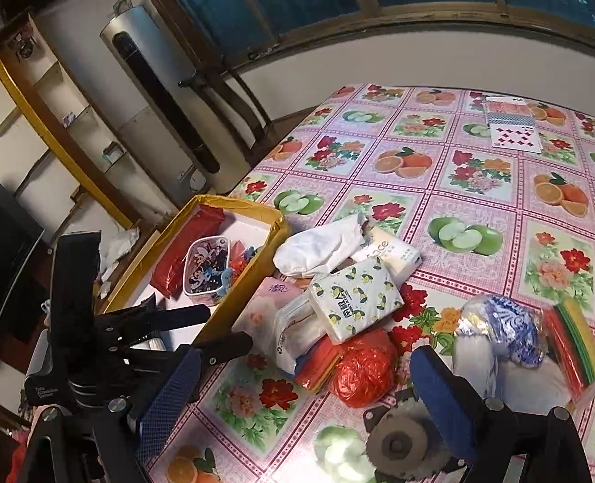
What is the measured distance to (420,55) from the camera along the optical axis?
3.079ft

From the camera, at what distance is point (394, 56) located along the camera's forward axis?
40.15 inches

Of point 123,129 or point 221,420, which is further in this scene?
point 123,129

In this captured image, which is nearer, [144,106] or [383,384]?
[383,384]

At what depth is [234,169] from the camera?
208.6 cm

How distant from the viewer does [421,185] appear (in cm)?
33.8

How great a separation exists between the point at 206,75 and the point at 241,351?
4.385 feet

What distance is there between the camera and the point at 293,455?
0.19m

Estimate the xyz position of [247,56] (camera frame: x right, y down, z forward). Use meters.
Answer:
(-0.331, -1.236, 1.507)

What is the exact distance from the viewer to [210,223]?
433mm

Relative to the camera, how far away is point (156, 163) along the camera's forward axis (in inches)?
77.73

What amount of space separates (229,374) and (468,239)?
30.4cm

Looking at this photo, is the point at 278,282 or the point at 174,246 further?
the point at 174,246

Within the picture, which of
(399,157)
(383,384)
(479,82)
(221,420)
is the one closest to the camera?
(383,384)

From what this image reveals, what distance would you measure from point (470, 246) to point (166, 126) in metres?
2.05

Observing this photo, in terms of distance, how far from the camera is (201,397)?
0.874ft

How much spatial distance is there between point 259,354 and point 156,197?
210.9 centimetres

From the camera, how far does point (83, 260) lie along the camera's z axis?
12.1 centimetres

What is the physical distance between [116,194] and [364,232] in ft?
6.68

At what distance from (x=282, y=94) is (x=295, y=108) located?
0.13 m

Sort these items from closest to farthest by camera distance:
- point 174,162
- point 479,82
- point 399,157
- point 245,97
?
point 399,157, point 479,82, point 245,97, point 174,162

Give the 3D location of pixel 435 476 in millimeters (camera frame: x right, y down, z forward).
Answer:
(108, 178, 133)

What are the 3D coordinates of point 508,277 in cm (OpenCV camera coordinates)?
(20.7, 3.0, 21.1)
